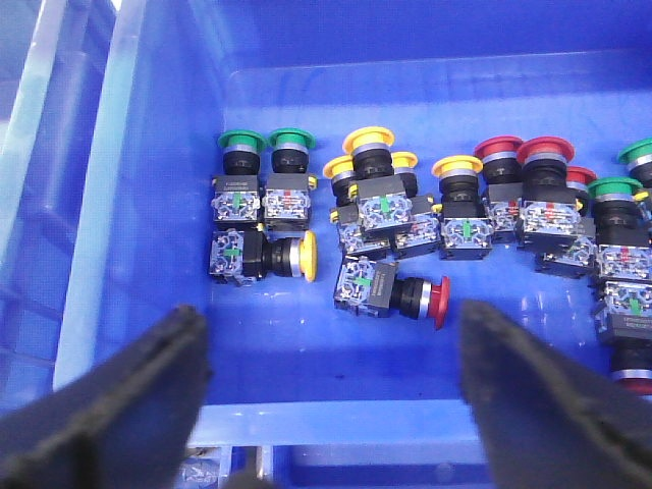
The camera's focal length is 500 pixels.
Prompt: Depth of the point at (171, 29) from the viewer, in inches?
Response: 12.6 inches

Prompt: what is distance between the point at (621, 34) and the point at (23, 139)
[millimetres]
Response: 451 millimetres

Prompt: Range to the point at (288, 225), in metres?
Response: 0.373 metres

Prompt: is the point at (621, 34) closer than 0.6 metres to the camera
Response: yes

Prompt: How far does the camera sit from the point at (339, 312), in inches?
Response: 14.4 inches

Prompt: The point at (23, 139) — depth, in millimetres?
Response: 252 millimetres

